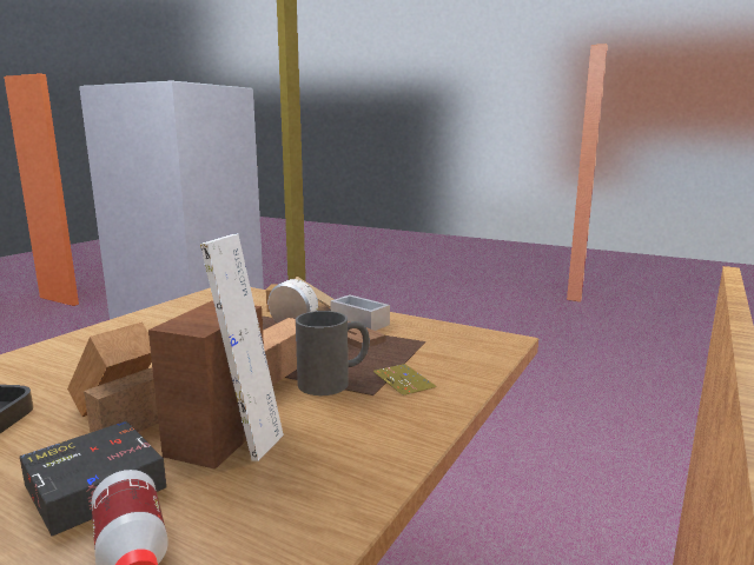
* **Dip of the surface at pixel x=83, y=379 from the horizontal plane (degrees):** 90°
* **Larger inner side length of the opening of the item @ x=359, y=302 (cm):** 8cm
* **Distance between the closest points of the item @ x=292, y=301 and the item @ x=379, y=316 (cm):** 5cm
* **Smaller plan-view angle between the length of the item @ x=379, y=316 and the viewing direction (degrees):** 50°
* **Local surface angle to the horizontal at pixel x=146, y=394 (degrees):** 90°
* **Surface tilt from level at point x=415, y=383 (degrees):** 0°
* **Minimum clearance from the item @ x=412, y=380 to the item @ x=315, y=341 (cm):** 3cm
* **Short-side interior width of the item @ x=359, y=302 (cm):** 4cm
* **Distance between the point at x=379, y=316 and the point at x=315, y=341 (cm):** 28cm
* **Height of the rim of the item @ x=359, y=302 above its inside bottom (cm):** 3cm
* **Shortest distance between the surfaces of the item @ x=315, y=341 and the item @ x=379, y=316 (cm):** 17cm
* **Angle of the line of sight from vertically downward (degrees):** 75°
